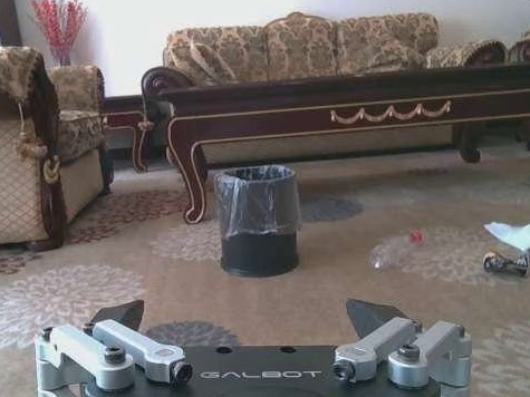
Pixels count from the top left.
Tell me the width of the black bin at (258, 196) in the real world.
8.4 inches

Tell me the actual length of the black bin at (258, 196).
12.2 inches

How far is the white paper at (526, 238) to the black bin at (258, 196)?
30.3 inches

